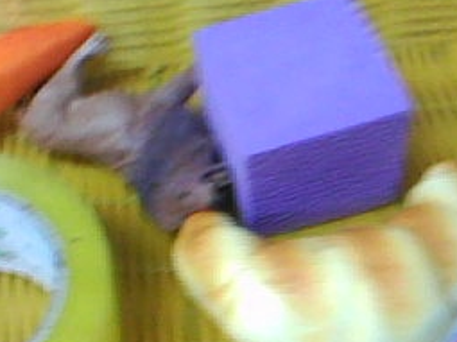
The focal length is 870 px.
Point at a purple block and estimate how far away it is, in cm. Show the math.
Pixel: (310, 108)
Opposite edges: (281, 5), (338, 216)
Size in pixels = sqrt((338 - 281)^2 + (216 - 5)^2) = 219 px
Real size: about 8.0 cm
Depth = focal length * real size / size in pixels = 870 * 8.0 / 219 = 31.8 cm
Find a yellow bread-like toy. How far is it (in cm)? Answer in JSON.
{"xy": [350, 305], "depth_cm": 27.4}
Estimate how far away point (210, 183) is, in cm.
32.2
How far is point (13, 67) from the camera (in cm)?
35.5
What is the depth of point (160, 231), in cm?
34.3
